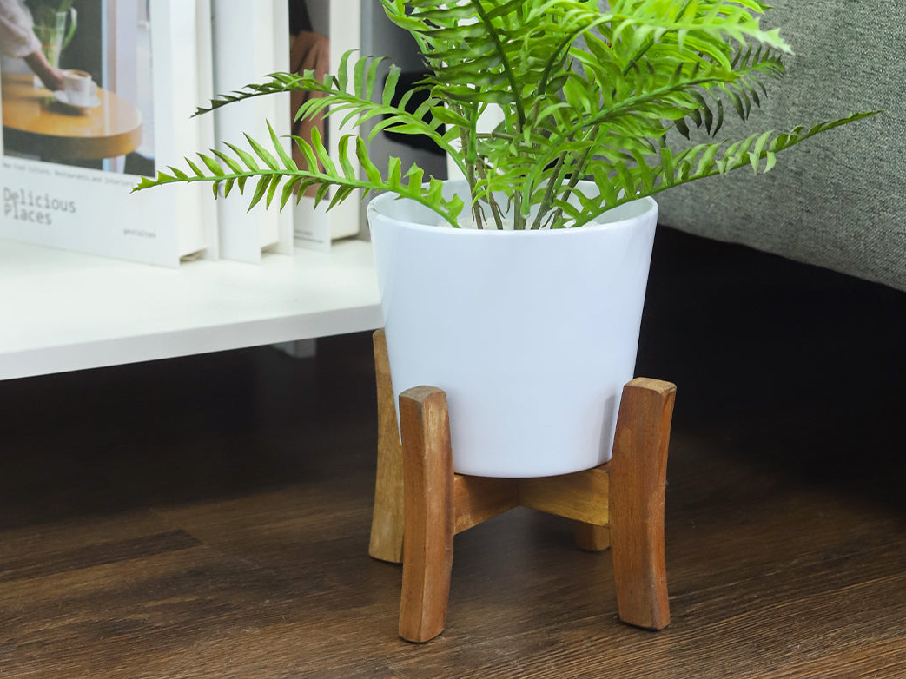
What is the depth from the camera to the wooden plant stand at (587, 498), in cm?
194.2
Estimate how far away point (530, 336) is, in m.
1.934
